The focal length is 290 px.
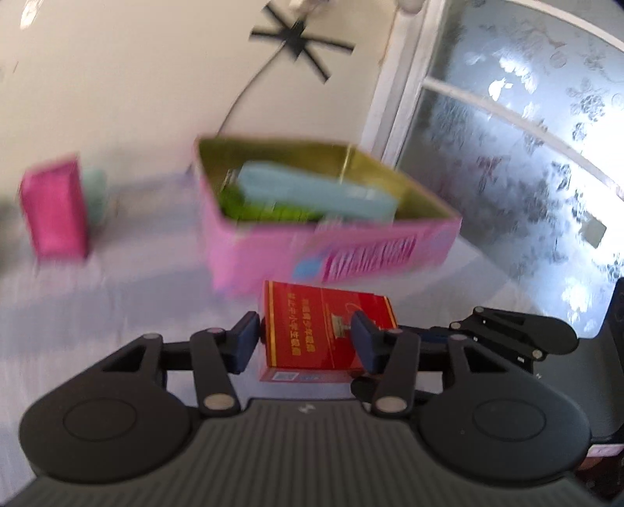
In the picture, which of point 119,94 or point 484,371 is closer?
point 484,371

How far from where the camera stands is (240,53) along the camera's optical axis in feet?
1.205

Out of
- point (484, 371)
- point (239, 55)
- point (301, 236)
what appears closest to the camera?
point (484, 371)

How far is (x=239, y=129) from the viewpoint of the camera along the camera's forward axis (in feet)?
1.489

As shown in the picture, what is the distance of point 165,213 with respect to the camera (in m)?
0.322

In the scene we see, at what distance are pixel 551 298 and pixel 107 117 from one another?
0.806 metres

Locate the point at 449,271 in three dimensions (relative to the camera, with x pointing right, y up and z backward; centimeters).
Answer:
(18.8, -2.5, -34.4)

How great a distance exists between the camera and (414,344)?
3.48 inches

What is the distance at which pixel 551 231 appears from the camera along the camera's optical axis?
1.269 feet

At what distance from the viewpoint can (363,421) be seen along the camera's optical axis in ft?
0.184

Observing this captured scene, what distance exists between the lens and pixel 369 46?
1.591 feet

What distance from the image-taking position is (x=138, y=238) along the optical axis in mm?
274

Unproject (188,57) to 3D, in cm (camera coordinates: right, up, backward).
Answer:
(-16.6, 28.0, -32.7)

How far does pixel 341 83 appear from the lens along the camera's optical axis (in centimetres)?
51.1

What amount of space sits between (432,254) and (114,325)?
0.331m

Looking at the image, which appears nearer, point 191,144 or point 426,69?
point 191,144

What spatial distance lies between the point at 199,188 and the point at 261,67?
26.0cm

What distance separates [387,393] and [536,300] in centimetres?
57.2

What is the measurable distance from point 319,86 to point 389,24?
0.239 meters

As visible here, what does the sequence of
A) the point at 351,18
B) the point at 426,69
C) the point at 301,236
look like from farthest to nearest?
the point at 426,69 → the point at 351,18 → the point at 301,236

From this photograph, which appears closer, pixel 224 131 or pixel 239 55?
pixel 239 55

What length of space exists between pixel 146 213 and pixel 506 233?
1.979 ft

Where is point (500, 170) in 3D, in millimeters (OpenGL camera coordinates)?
(374, 155, -448)
